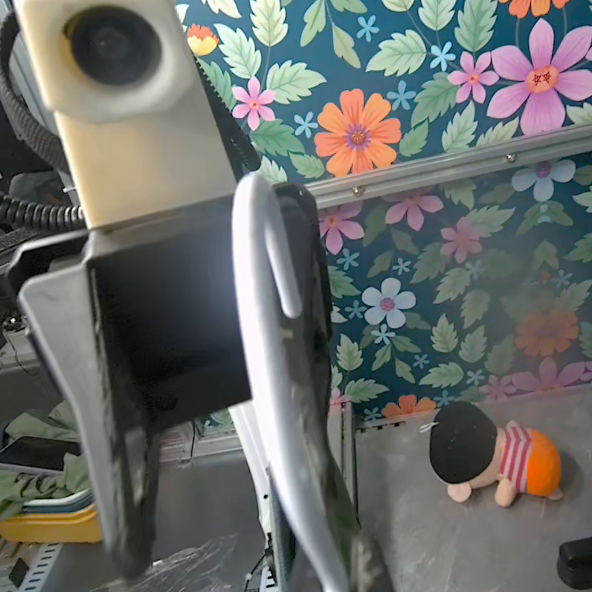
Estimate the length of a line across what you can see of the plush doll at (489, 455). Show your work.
True size ≈ 16.7 cm
Edges: (429, 449), (560, 462)
Size in the image = √((560 - 429)² + (462 - 449)²) = 132 px
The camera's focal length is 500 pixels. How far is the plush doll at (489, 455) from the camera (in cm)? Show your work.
Distance from the camera = focal length × true size / size in the image = 500 × 16.7 / 132 = 63.3 cm
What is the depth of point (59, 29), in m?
0.114
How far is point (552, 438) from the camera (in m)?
0.754
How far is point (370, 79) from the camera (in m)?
0.661
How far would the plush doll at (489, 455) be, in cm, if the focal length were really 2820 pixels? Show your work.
Distance from the camera = focal length × true size / size in the image = 2820 × 16.7 / 132 = 356.8 cm
